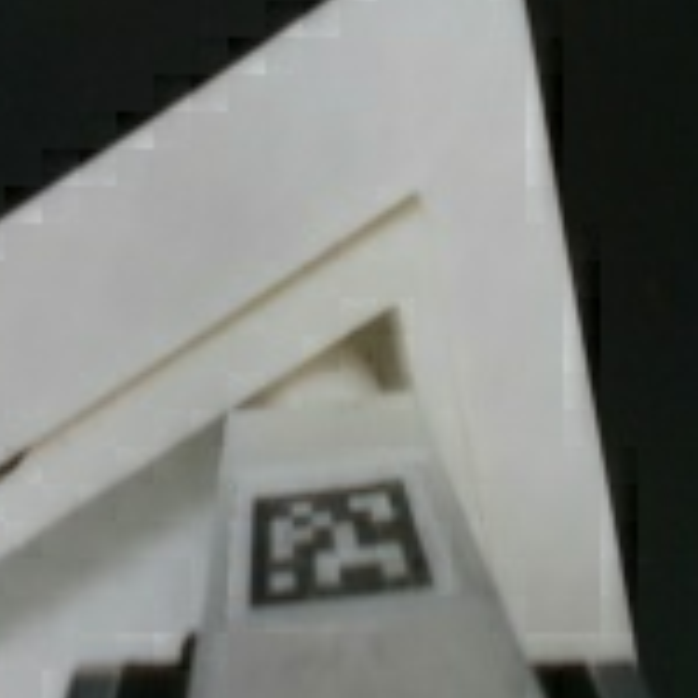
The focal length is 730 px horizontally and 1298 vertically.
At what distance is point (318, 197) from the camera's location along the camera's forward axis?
0.379 ft

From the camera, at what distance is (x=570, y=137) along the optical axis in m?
0.15

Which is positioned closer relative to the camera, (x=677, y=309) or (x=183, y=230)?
(x=183, y=230)

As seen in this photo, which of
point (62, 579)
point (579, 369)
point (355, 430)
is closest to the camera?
point (355, 430)

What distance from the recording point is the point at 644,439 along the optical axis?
0.16 metres

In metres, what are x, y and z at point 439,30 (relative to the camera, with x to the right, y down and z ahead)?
(0.014, -0.028, 0.114)

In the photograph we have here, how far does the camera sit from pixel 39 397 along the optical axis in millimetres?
115

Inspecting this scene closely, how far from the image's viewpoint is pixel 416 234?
0.385ft

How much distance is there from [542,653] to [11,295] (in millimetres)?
96

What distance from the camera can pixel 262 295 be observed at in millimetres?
117

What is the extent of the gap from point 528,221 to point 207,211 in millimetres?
51

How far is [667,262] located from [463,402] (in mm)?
57

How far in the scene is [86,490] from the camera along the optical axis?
11.8cm

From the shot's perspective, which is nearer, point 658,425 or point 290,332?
point 290,332

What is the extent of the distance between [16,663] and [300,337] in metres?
0.08

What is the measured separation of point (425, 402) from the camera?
12.1cm

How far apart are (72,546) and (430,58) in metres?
0.09

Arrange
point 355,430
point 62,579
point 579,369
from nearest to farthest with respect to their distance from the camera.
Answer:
point 355,430, point 579,369, point 62,579

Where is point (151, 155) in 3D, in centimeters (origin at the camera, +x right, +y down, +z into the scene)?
(-3.1, -1.7, 11.3)

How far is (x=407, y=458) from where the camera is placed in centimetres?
9.2

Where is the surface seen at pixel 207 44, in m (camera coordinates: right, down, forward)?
(-0.027, -0.033, 0.139)

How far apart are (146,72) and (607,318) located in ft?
0.32

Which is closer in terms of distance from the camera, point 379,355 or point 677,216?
point 379,355
